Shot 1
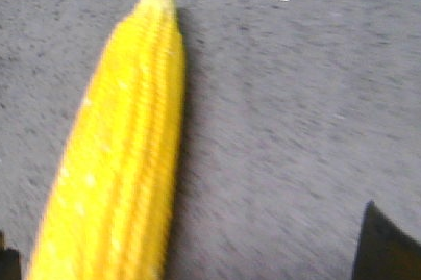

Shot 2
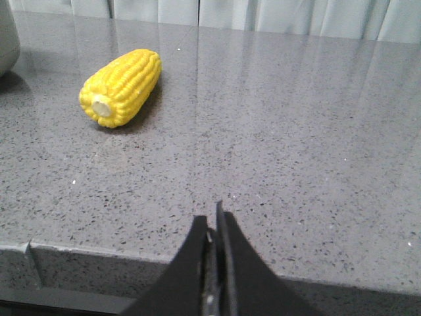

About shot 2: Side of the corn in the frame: left.
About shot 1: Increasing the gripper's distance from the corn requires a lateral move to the right.
